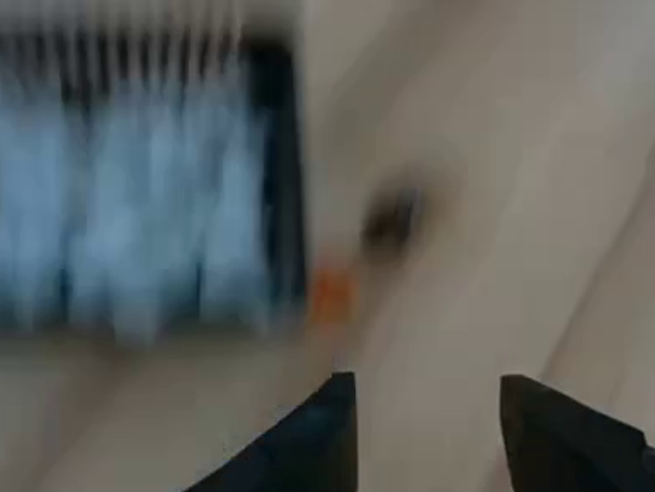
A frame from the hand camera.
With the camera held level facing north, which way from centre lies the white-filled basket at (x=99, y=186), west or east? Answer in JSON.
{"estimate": "west"}
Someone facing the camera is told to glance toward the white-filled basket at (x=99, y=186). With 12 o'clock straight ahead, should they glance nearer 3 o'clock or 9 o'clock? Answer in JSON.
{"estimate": "3 o'clock"}
